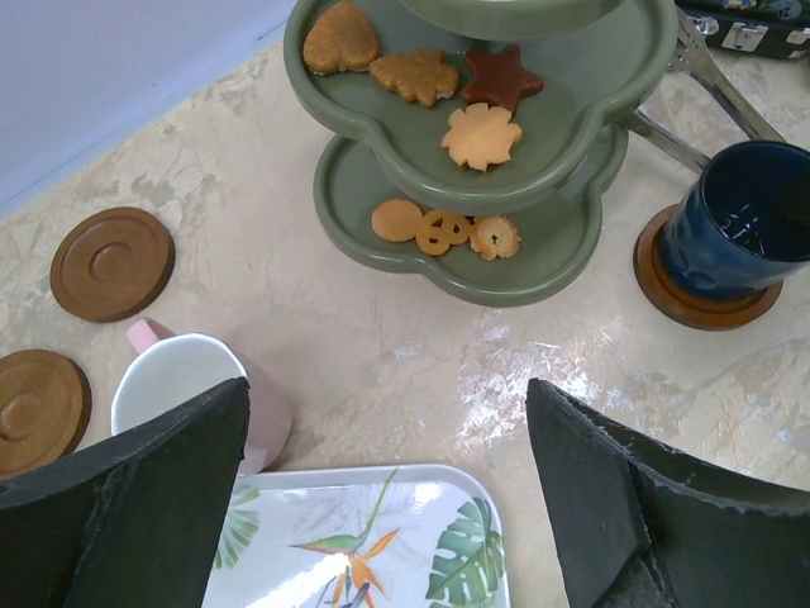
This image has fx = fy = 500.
1. which one's farther from the fingertips, the navy cup at 752,199 or the brown saucer at 114,262?
brown saucer
2. Straight-line check: does the pinkish-white cup at 175,367 lie more than 10 inches from the fingertips? True or false?
False
